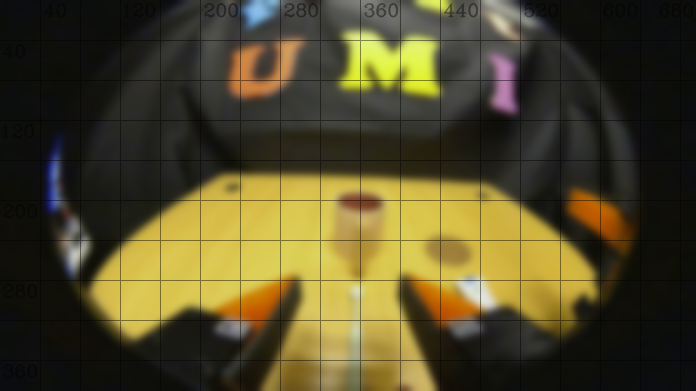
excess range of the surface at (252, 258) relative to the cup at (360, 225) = 5 cm
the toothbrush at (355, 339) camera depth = 15 cm
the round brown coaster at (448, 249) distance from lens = 30 cm
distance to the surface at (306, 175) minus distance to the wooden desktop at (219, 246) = 38 cm
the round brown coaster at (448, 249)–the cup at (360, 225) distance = 20 cm
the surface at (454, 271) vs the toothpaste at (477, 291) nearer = the toothpaste at (477, 291)
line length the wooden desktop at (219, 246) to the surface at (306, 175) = 43 cm
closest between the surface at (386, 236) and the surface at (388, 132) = the surface at (386, 236)
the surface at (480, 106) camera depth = 54 cm
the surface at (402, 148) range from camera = 63 cm
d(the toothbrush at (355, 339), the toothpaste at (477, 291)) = 17 cm
